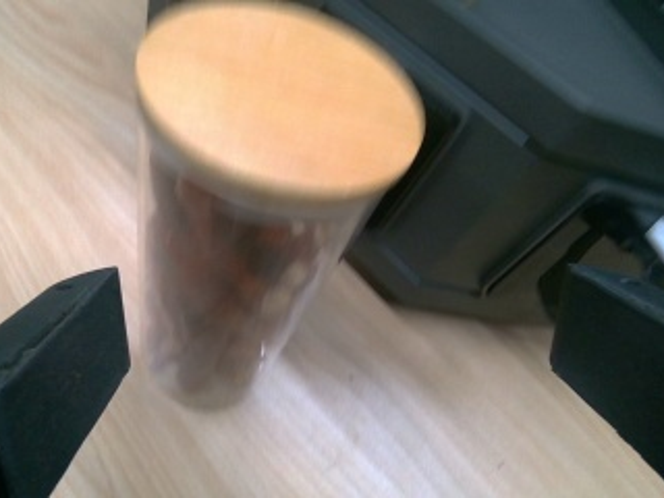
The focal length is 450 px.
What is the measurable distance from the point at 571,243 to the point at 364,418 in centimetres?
12.7

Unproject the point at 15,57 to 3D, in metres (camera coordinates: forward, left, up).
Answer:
(0.282, 0.211, 0.129)

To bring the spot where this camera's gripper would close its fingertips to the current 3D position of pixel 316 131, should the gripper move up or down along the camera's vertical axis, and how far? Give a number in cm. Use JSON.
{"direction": "up", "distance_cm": 3.4}

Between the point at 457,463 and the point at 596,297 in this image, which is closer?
the point at 596,297

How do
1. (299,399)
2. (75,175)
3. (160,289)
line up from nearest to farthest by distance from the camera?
(160,289) → (299,399) → (75,175)

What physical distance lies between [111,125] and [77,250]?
9.7cm

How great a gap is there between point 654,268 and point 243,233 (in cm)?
17.3

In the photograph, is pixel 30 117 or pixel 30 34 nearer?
pixel 30 117

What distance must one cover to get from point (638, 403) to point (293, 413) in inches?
6.51

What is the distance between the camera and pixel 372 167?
98mm

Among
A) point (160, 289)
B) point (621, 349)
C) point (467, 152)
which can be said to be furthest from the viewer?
point (467, 152)

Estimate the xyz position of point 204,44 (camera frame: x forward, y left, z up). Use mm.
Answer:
(103, 30, 48)

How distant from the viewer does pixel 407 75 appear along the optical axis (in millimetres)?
185

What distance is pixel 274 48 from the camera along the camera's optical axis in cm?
11.1

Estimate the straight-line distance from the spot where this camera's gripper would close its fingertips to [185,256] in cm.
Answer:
3.9

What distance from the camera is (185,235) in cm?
10.9

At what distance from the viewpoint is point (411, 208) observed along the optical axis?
0.713ft

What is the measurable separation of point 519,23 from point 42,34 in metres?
0.312

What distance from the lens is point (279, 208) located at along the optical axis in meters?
0.093

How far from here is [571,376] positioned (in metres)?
0.088

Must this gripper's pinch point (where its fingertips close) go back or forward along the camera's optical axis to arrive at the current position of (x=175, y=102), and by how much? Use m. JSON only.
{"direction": "back", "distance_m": 0.024}

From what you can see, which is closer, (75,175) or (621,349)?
(621,349)

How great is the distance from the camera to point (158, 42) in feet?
0.321

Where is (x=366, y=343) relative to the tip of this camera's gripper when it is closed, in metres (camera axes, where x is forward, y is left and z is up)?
(0.140, -0.019, -0.044)

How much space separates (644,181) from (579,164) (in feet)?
0.098

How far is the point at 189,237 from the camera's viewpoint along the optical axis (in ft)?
0.357

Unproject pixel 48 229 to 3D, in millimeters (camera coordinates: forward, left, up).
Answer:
(224, 149, 10)
